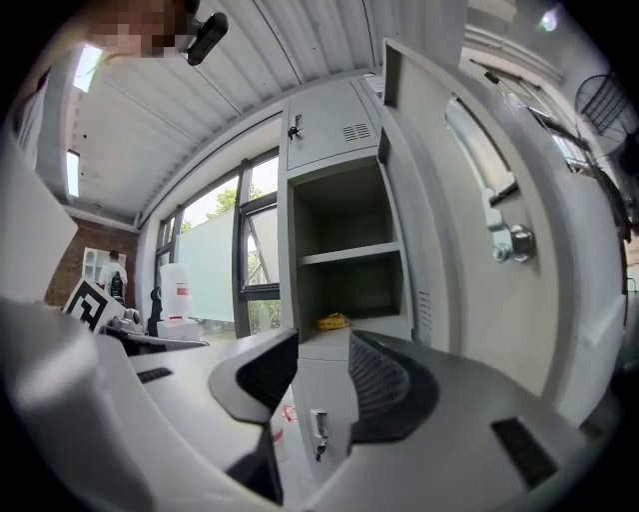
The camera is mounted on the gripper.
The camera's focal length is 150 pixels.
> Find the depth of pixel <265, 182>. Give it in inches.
56 in.
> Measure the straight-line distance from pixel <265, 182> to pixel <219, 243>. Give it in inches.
34 in.
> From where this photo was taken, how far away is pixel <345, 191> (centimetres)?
50 cm.
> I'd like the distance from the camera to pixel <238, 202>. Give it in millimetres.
1353 mm.
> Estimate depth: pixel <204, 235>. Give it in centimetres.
165 cm.
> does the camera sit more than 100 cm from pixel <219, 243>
Yes.
